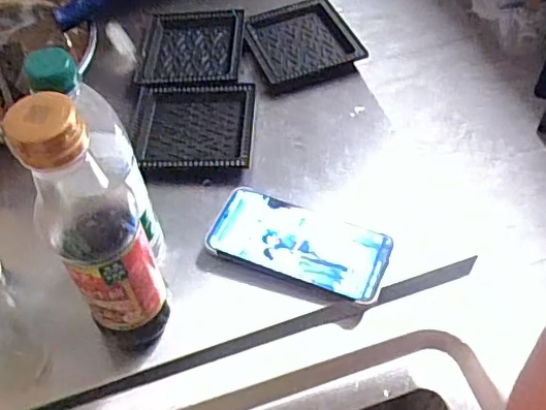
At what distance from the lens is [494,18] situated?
6.948 feet

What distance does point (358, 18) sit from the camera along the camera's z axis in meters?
2.40

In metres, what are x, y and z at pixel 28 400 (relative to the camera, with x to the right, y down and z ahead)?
(-0.220, 0.175, 0.543)

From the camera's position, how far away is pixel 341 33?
768mm

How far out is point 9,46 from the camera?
776mm

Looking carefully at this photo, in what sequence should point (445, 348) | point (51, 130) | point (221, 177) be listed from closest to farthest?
point (51, 130)
point (445, 348)
point (221, 177)

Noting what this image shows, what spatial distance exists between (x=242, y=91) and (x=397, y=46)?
65.96 inches

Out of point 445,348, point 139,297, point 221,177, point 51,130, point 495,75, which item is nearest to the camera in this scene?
point 51,130

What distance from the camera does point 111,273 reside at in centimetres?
43.2

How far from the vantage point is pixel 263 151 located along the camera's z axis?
683 mm

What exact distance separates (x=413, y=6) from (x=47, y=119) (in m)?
2.32

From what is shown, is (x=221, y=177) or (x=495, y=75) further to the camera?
(x=495, y=75)

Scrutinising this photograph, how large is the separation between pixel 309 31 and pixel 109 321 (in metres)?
0.48

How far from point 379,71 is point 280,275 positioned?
1.73 m

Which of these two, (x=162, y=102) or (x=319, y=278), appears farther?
(x=162, y=102)

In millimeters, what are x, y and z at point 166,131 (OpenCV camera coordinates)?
(-119, -82, 676)

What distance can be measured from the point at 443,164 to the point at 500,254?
0.37 meters

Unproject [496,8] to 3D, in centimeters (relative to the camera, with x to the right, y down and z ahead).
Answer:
(80.0, -70.1, 213.7)

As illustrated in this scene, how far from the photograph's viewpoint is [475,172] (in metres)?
1.87

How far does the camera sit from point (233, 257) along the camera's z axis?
57.1cm

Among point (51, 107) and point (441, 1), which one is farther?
point (441, 1)

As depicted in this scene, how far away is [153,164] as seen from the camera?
2.122 feet

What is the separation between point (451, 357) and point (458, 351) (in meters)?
0.01
